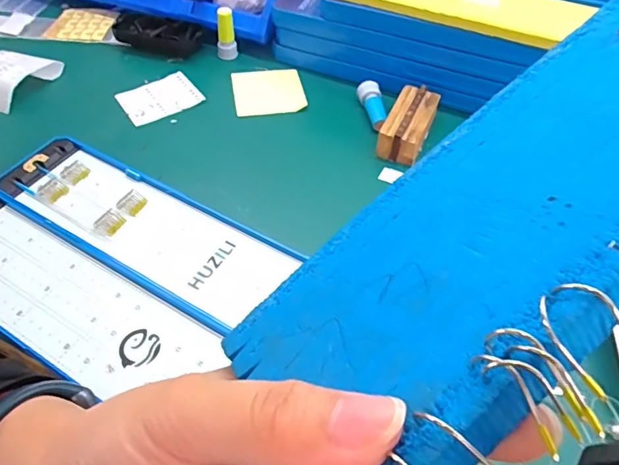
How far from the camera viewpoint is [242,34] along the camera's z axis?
61.2 cm

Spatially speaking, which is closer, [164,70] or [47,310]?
[47,310]

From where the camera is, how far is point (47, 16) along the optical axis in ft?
2.194

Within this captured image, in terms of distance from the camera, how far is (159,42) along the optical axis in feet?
1.957

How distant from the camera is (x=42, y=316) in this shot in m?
0.370

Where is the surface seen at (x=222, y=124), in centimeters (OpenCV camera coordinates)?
(-9.5, -11.7, 52.5)

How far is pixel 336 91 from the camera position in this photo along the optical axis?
1.945 feet

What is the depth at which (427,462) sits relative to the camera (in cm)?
9.8

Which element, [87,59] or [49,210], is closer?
[49,210]

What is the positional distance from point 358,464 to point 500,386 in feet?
0.101

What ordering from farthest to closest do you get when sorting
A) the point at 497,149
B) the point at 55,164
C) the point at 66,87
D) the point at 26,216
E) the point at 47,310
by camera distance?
the point at 66,87, the point at 55,164, the point at 26,216, the point at 47,310, the point at 497,149

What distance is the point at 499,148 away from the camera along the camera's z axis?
0.499 feet

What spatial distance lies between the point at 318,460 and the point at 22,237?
0.397 m

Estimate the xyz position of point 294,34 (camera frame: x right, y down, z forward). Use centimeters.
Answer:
(-2.0, -24.1, 59.4)

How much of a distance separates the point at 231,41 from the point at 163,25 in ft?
0.292

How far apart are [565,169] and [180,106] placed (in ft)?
1.575

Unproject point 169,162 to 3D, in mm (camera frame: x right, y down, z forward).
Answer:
(-142, -71, 491)

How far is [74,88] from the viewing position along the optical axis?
552 mm

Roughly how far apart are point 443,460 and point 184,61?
598mm

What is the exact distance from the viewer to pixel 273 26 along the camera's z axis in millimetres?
591

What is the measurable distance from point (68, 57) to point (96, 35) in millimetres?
49

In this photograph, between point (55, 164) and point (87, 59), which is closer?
point (55, 164)

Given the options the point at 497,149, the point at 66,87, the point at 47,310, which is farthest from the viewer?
the point at 66,87
